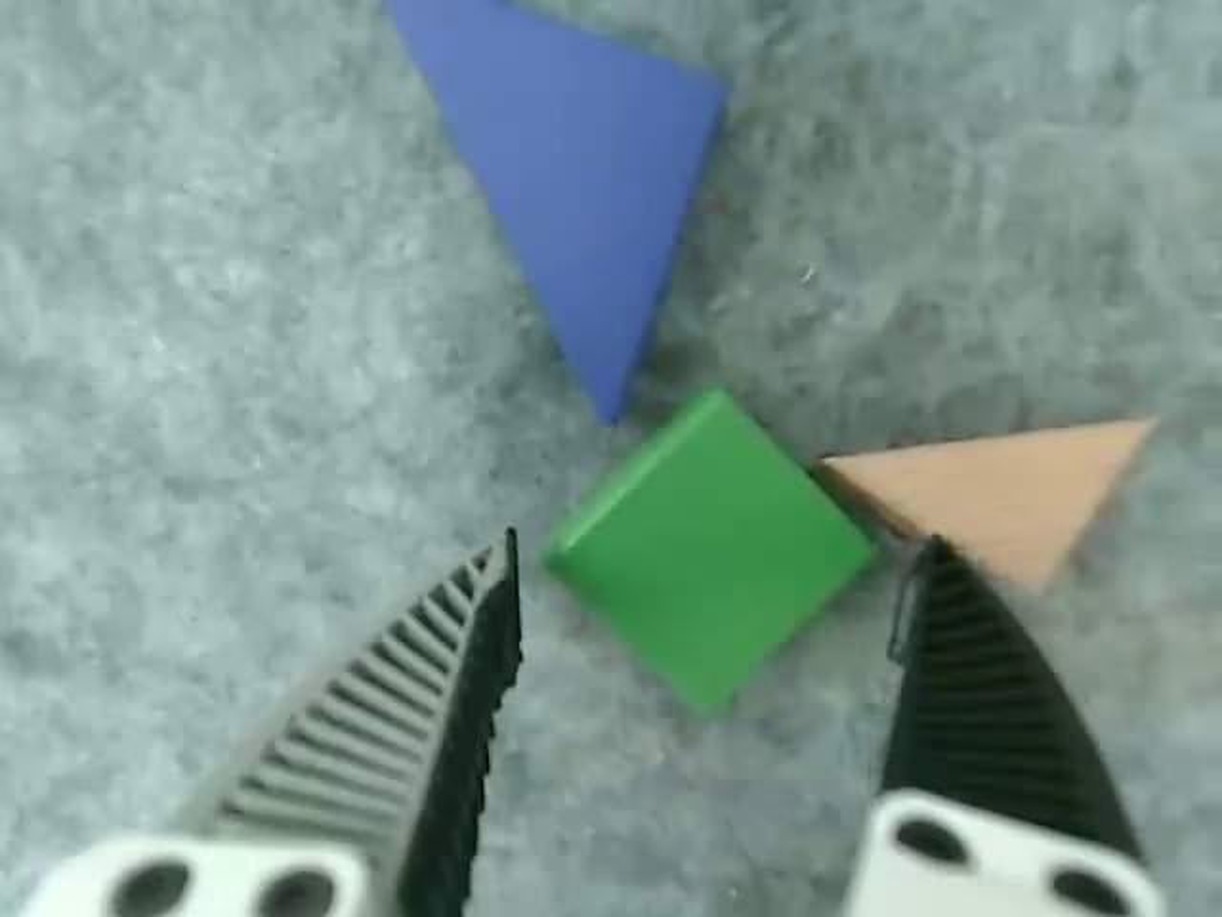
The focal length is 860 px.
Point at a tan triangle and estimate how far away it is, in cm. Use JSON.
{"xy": [1003, 495], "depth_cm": 12.3}
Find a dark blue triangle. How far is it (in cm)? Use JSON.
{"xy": [564, 144], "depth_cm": 11.1}
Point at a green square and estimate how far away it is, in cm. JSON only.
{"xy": [711, 543], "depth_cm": 12.2}
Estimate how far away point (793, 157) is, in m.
0.121
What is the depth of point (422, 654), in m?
0.102
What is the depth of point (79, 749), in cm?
13.6
